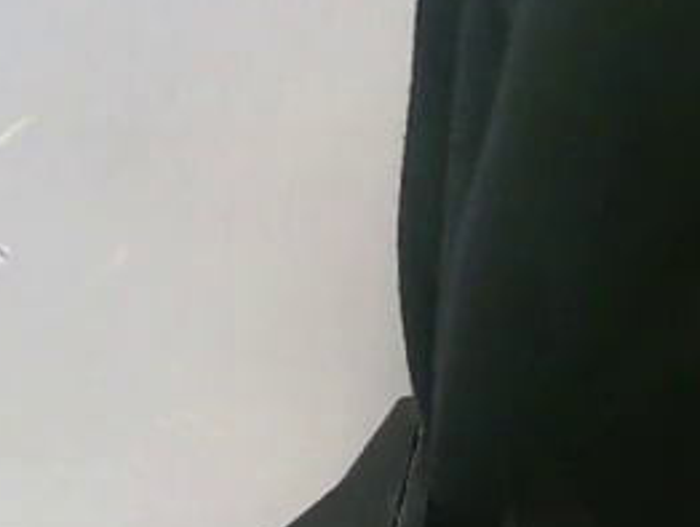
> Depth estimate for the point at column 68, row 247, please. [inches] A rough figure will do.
approximately 10 inches
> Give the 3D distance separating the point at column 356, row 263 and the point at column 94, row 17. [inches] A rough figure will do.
approximately 4 inches
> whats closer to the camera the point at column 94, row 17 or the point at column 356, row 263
the point at column 94, row 17
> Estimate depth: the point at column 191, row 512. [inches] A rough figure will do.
approximately 12 inches
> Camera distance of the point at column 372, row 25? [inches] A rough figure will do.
approximately 11 inches
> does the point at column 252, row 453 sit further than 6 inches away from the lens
yes
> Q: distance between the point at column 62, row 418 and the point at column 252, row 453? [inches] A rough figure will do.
approximately 2 inches
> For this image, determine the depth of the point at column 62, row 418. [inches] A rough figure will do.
approximately 10 inches
